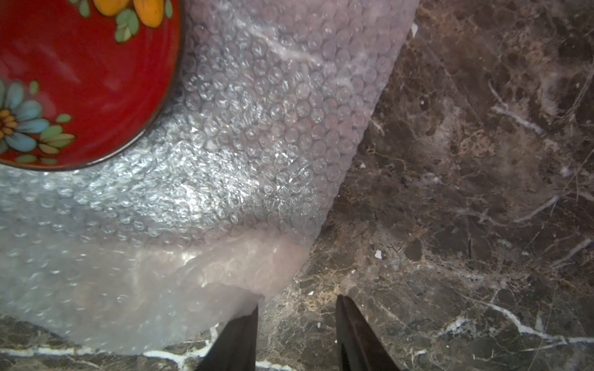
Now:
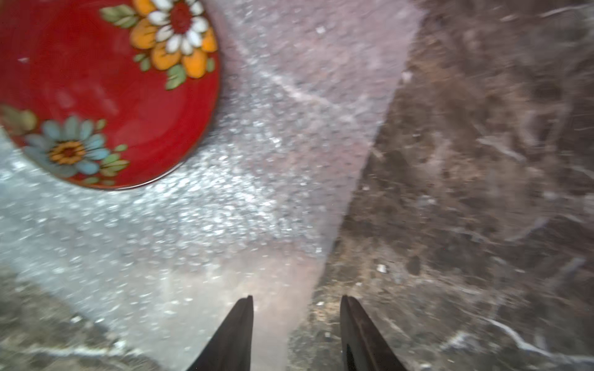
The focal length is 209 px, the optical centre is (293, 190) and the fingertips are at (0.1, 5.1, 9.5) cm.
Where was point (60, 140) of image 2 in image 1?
out of view
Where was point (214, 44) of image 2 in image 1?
out of view
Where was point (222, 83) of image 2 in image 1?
[187, 34]
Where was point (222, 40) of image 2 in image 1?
out of view
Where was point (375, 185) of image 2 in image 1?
[373, 162]
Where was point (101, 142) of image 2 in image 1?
[37, 110]
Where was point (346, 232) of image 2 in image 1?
[340, 216]
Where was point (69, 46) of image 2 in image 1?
out of view
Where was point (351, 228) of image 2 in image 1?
[345, 212]
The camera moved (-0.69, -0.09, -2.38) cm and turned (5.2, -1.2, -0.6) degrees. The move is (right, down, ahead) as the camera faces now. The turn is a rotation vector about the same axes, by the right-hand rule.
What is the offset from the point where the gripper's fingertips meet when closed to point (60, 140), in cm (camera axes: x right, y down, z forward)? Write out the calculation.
Match in image 1: out of view, so can't triangulate
Depth ≈ 15.2 cm
Right of the camera ≈ -17.1 cm
Down from the camera ≈ -3.4 cm
Offset = (right, down, depth) − fingertips = (-17.1, -3.4, 15.2) − (0.1, 5.1, 9.5) = (-17.2, -8.5, 5.7) cm
Is that point where the fingertips would close? no
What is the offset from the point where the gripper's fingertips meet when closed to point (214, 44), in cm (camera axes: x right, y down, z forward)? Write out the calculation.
Match in image 1: out of view, so can't triangulate
Depth ≈ 15.0 cm
Right of the camera ≈ -5.7 cm
Down from the camera ≈ -9.8 cm
Offset = (right, down, depth) − fingertips = (-5.7, -9.8, 15.0) − (0.1, 5.1, 9.5) = (-5.8, -14.9, 5.5) cm
Is that point where the fingertips would close? no
